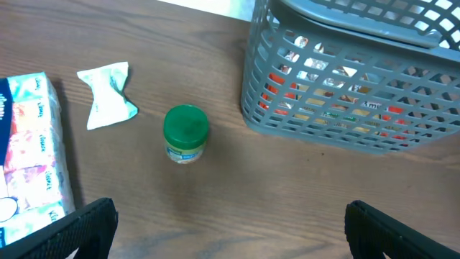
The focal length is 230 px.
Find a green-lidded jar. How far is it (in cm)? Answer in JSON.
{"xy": [186, 134], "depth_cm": 33.2}
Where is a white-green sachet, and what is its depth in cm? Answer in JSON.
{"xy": [108, 93], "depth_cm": 37.7}
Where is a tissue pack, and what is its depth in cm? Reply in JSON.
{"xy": [32, 158], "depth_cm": 29.9}
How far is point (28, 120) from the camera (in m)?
0.322
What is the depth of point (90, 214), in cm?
8.0
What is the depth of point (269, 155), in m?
0.438
